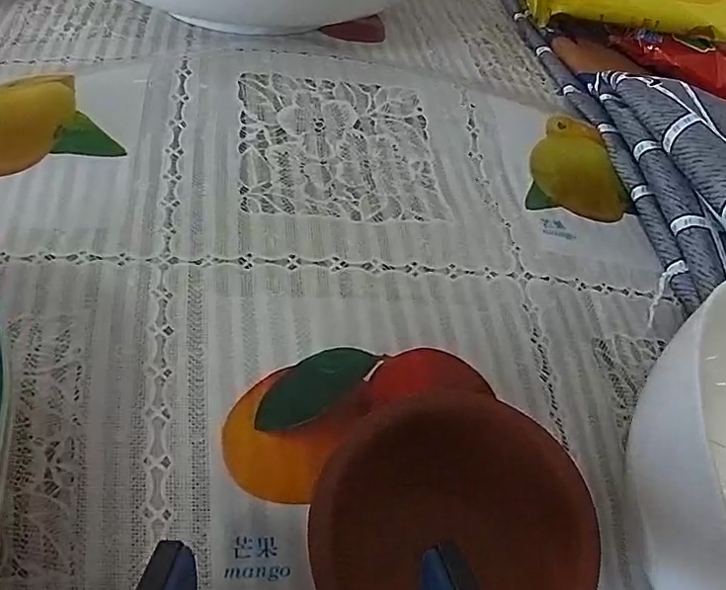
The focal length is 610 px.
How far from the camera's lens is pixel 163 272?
0.597ft

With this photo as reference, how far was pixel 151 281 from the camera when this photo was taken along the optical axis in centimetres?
17.9

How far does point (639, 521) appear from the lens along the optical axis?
144 millimetres

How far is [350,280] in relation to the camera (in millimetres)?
197

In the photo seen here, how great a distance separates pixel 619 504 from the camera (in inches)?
6.85

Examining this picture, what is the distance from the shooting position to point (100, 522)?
0.436 ft

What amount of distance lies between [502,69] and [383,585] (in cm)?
28.2

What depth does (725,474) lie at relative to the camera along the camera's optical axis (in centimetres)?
19.0

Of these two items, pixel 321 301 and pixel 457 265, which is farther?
pixel 457 265

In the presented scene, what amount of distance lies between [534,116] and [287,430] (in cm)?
20.5

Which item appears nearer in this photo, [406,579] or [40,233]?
[406,579]

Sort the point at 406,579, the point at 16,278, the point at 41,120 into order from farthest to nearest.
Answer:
the point at 41,120
the point at 16,278
the point at 406,579

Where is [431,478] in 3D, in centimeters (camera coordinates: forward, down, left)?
(14.1, 4.4, -1.7)

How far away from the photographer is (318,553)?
0.381 feet

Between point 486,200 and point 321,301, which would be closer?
point 321,301

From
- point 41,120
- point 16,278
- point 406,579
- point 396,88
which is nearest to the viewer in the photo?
point 406,579

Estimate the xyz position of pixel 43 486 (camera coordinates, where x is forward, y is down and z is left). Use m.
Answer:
(0.134, 0.046, 0.081)

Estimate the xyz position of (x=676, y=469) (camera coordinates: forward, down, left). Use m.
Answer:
(0.128, 0.038, -0.076)

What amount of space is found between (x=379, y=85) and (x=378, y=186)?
0.063 m

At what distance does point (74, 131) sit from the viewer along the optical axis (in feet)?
0.681

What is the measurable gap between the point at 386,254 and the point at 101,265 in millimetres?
94

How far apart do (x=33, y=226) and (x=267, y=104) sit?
0.348ft

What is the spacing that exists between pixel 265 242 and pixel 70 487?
9.9 centimetres
